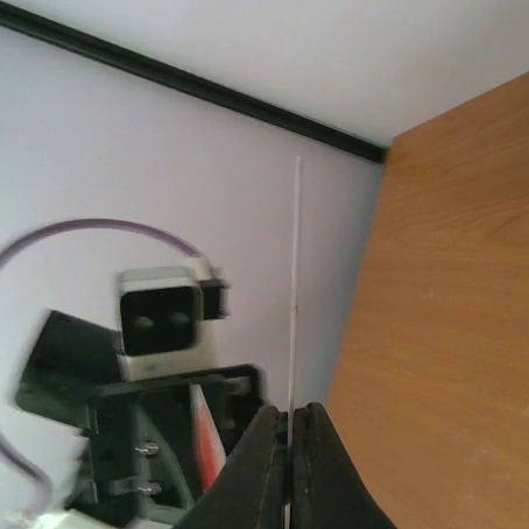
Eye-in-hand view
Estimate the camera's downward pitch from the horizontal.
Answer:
approximately 15°
